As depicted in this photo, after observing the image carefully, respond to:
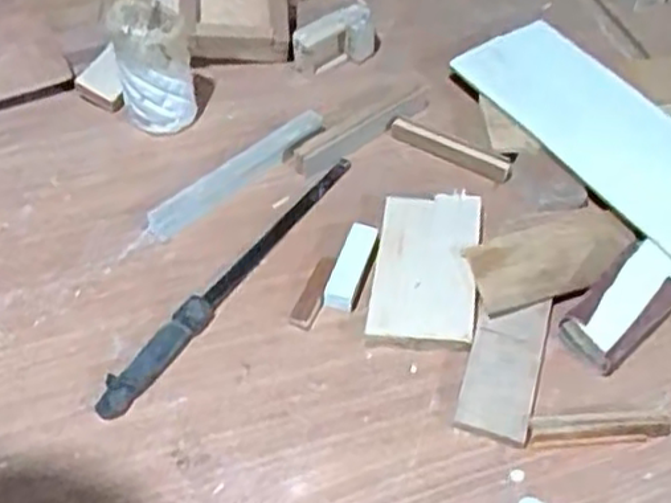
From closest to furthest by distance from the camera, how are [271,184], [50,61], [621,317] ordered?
[621,317] < [271,184] < [50,61]

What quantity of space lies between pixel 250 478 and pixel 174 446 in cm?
6.0

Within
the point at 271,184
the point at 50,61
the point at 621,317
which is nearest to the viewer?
the point at 621,317

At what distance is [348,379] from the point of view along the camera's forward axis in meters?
0.621

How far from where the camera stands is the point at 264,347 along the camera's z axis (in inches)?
25.15

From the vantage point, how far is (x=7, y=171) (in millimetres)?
770

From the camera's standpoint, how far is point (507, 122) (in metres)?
0.766

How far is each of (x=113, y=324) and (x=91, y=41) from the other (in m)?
0.337

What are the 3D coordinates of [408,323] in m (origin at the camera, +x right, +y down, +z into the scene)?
(0.055, 0.055, 0.640)

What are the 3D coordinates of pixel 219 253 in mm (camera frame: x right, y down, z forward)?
(-98, 2, 715)

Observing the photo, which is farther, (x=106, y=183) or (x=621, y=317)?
(x=106, y=183)

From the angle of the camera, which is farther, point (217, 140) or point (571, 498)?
point (217, 140)

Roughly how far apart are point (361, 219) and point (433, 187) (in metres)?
0.078

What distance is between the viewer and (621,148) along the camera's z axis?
771 mm

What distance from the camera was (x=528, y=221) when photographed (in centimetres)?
70.4

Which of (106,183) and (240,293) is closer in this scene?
(240,293)

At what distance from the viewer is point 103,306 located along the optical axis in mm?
663

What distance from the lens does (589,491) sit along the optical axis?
0.568 m

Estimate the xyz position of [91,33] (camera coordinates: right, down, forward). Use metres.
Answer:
(-0.244, -0.218, 0.848)

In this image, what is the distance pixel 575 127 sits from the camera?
78.7 centimetres

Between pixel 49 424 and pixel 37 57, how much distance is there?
42.8 cm

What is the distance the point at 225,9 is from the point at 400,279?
0.390 metres

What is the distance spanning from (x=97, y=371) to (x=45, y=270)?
0.390 ft
